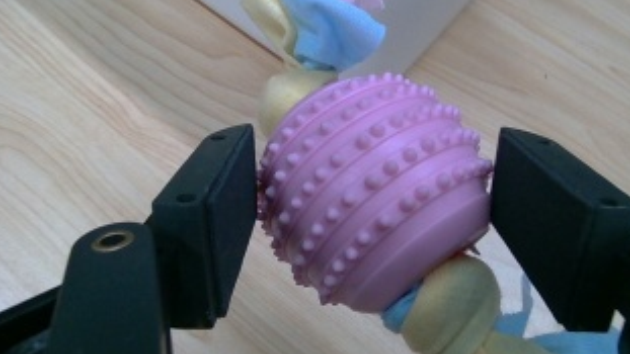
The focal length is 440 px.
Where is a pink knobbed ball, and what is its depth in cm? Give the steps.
Pixel: (373, 172)
Edges: (305, 97), (432, 268)
Size in pixels = √((432 - 305)² + (268 - 97)²) = 213 px
Real size ≈ 4.6 cm
Depth = focal length × real size / size in pixels = 440 × 4.6 / 213 = 9.5 cm
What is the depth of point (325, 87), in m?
0.103
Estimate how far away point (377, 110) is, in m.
0.096
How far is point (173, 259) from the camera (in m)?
0.072
